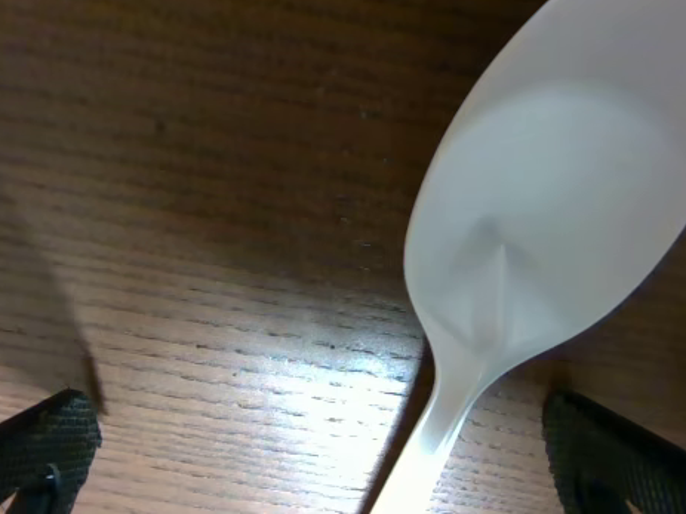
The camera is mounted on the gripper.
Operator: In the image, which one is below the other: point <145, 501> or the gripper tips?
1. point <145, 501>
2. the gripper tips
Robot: 1
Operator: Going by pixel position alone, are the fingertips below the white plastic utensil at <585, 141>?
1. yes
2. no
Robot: 1
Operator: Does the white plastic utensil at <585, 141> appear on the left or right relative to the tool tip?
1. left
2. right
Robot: 2
